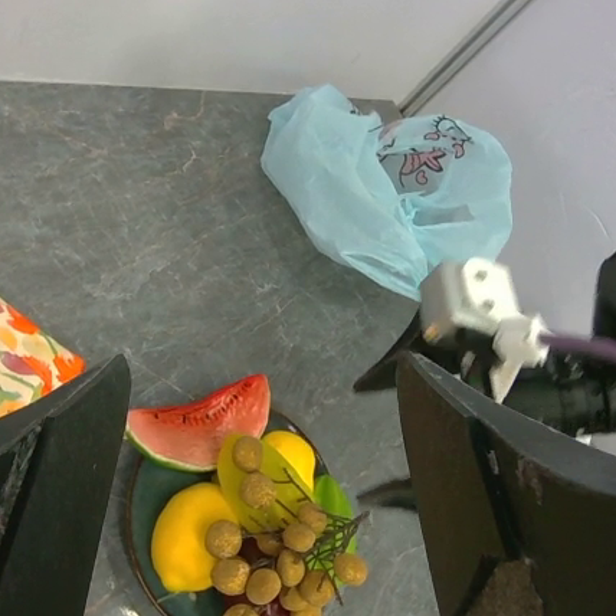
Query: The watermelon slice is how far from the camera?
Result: 47.3 cm
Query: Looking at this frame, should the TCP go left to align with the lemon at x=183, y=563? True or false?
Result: True
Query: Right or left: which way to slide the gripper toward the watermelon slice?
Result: Left
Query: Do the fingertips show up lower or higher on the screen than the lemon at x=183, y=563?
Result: Higher
